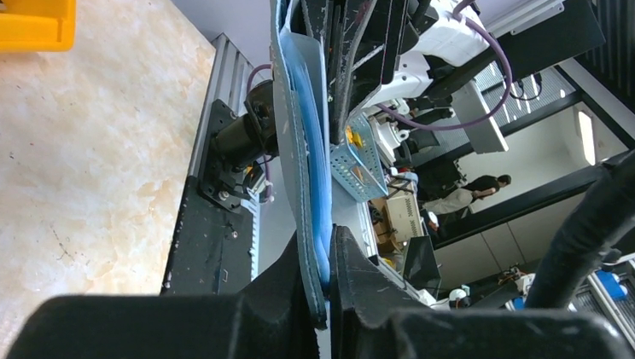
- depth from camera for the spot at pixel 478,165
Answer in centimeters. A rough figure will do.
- The camera is 431 centimeters from the spot at pixel 478,165.
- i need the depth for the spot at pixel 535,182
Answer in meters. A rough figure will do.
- Around 4.14 meters.
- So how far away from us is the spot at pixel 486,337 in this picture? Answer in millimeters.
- The spot at pixel 486,337 sits about 34 millimeters away.
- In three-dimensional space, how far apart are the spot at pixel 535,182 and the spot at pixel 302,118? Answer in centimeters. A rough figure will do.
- Just about 475 centimeters.
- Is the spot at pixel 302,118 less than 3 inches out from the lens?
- Nope
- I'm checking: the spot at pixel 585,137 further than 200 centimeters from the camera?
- Yep
